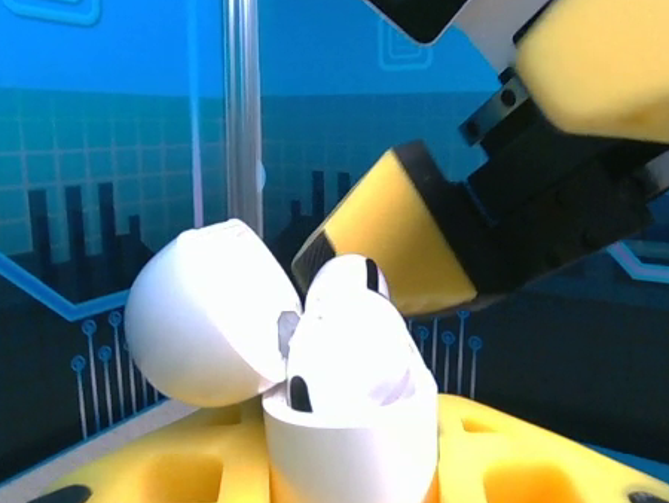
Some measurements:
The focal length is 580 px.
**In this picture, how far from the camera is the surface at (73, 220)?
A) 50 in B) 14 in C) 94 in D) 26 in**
D

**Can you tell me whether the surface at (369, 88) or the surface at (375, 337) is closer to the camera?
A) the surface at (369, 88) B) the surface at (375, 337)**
B

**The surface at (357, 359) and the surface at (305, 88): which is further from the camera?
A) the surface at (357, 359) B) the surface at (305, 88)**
B

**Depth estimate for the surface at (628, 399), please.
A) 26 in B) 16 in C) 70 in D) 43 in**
A

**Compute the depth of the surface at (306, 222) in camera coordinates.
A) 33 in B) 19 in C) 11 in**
A

